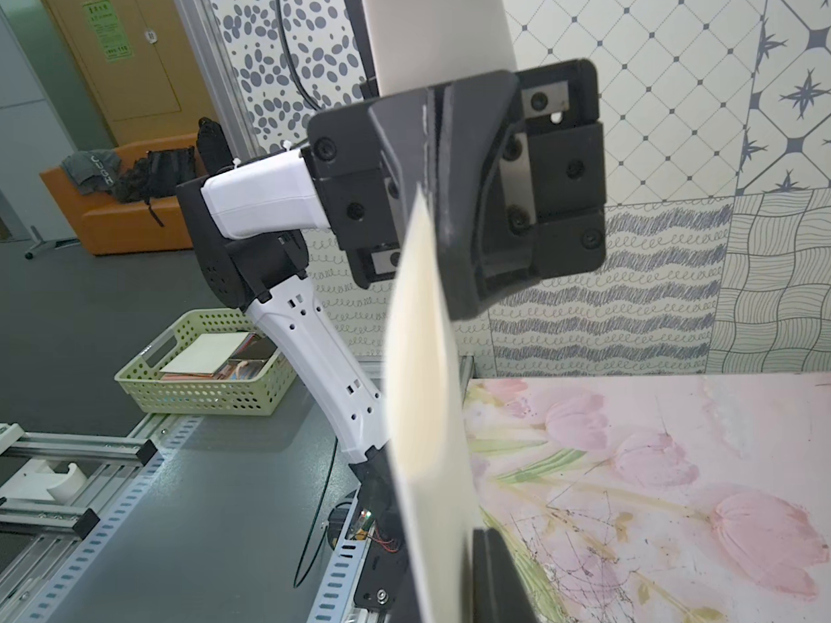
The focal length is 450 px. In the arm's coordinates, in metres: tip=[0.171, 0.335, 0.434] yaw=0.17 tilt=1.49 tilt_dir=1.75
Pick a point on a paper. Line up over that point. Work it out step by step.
Paper: pixel (454, 518)
Going straight down, the gripper lands at: (458, 555)
Error right in the picture ≈ 0.001 m
Error up in the picture ≈ -0.004 m
Picture right, in the arm's axes = (cos(yaw), sin(yaw)) = (cos(0.17), sin(0.17)) = (0.986, 0.169)
Picture up, in the arm's axes = (-sin(yaw), cos(yaw)) = (-0.169, 0.986)
Move = error right * picture right + error up * picture up = 0.001 * (0.986, 0.169) + (-0.004) * (-0.169, 0.986) = (0.002, -0.004) m
New position = tip + move = (0.171, 0.335) + (0.002, -0.004) = (0.173, 0.331) m
Length of the move = sqrt(0.002^2 + (-0.004)^2) = 0.004 m
Lined up before the move (within 0.02 m)? 0.004 < 0.02, so yes
